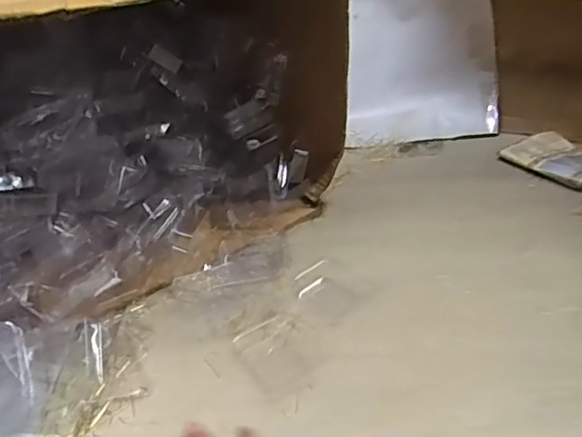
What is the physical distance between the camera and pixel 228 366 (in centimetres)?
56.5

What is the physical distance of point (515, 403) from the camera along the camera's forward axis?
0.51 meters

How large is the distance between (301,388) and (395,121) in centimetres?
61.0

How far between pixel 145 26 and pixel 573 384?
66.4 cm

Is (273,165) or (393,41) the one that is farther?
(393,41)

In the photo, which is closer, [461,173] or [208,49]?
[208,49]

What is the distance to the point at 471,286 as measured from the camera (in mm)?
647

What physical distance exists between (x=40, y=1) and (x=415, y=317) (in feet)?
1.56

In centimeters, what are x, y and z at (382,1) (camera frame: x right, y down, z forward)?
(17.2, -40.7, 102.5)

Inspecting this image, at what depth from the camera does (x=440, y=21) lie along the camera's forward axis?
99.2 cm

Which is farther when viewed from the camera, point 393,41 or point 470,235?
point 393,41

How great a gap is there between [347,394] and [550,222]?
0.42m

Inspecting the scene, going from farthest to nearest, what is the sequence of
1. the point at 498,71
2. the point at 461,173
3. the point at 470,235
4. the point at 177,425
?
the point at 498,71 > the point at 461,173 > the point at 470,235 > the point at 177,425

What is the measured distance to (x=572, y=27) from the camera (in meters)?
0.91

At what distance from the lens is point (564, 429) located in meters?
0.48

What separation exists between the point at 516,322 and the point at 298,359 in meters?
0.24

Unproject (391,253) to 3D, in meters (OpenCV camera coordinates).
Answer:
(0.130, 0.046, 0.708)

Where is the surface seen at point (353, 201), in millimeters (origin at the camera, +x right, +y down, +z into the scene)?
(94, -26, 833)

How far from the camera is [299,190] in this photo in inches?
31.48

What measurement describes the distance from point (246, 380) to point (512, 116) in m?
0.77

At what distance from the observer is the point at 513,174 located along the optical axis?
2.858ft

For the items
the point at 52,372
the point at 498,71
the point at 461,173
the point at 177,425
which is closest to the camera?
the point at 177,425

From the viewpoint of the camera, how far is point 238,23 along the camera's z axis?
77.6cm
